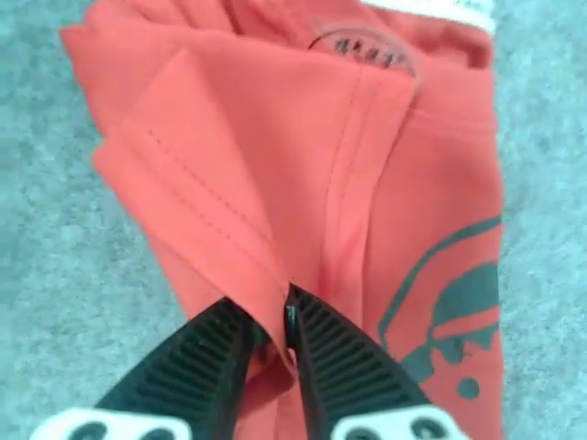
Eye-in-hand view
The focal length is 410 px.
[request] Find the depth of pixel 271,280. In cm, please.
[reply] 12.4 cm
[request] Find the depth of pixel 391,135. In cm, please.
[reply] 14.1 cm
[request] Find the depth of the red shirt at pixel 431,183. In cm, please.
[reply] 14.8 cm
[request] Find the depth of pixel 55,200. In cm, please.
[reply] 14.1 cm
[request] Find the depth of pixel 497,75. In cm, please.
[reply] 15.5 cm
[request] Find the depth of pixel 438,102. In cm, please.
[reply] 13.9 cm
